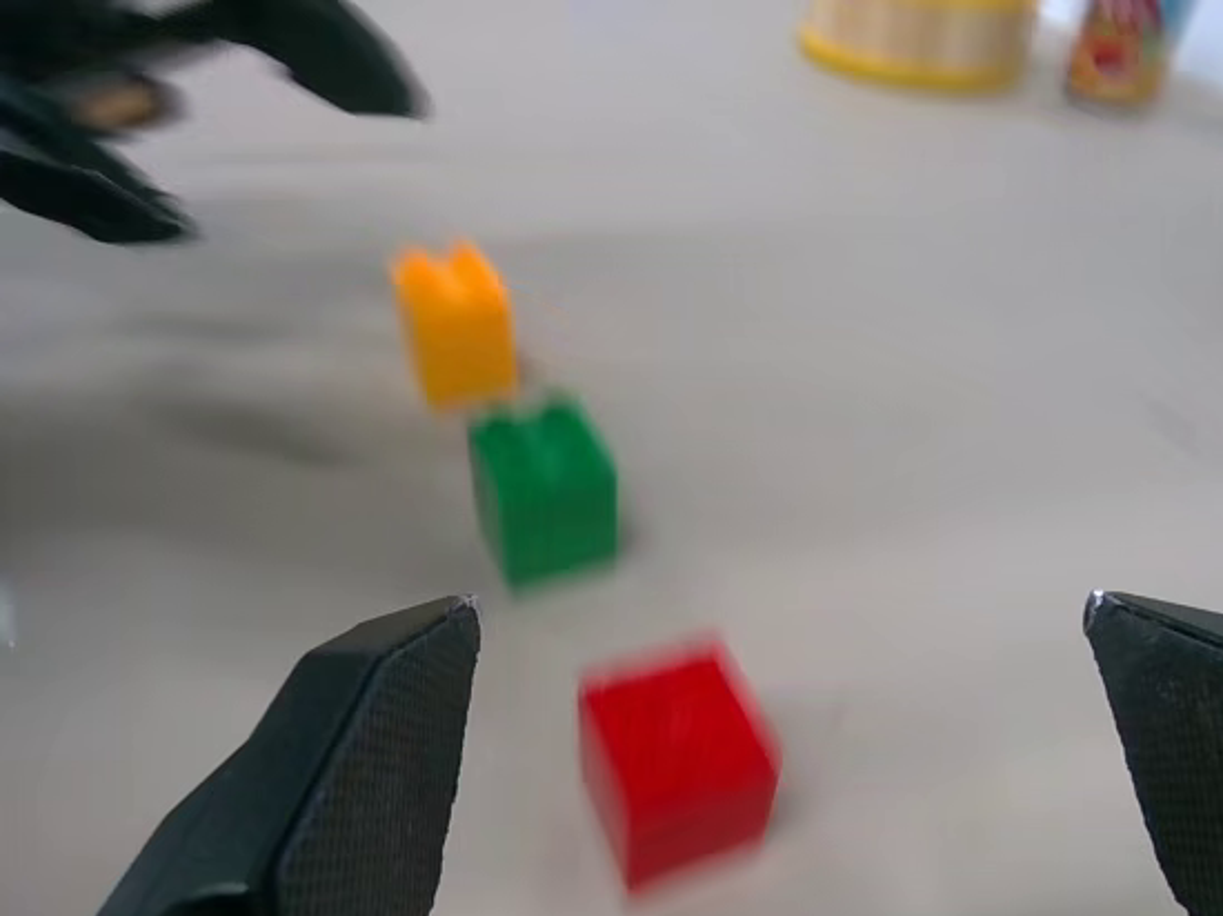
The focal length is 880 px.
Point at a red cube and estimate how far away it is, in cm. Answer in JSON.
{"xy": [679, 745], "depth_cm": 17.0}
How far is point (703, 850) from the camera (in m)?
0.181
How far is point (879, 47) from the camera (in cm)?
57.4
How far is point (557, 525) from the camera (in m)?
0.231
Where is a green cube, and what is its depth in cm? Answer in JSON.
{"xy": [545, 476], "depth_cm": 22.4}
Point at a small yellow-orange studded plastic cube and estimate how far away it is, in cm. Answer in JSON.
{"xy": [452, 299], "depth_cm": 27.2}
